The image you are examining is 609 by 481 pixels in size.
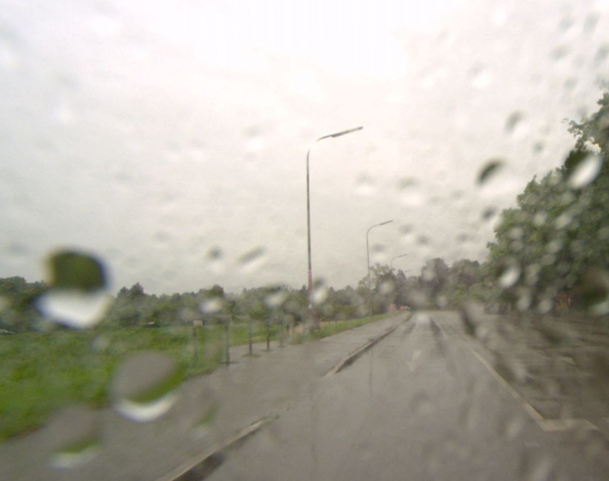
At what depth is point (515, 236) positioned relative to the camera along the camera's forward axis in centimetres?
5078

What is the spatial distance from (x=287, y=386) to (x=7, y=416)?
4.59 meters

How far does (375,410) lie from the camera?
7505mm

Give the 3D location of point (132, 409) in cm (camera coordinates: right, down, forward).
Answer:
(-246, 258, 810)

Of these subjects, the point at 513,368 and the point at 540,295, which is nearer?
the point at 513,368

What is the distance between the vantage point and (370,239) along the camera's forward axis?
44051mm

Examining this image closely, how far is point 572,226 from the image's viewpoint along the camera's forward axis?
3413cm

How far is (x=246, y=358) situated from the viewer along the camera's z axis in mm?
14180

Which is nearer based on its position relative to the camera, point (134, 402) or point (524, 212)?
point (134, 402)

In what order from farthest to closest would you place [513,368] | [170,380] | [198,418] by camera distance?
[513,368]
[170,380]
[198,418]

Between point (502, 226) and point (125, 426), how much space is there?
4805cm

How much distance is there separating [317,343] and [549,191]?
2587cm

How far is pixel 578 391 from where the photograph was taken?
7.68 metres

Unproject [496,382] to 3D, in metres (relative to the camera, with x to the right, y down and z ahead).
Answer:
(3.88, 2.85, 9.24)

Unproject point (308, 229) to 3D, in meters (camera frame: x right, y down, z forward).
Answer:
(0.40, -0.45, 21.77)

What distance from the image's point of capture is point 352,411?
7611 millimetres

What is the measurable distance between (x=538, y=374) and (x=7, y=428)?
29.9 feet

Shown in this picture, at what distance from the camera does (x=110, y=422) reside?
24.1 ft

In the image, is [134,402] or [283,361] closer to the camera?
[134,402]

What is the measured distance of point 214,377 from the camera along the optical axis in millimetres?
11059

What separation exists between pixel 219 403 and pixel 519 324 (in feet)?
91.6

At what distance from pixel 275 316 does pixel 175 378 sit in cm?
5141

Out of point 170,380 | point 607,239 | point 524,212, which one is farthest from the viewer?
point 524,212
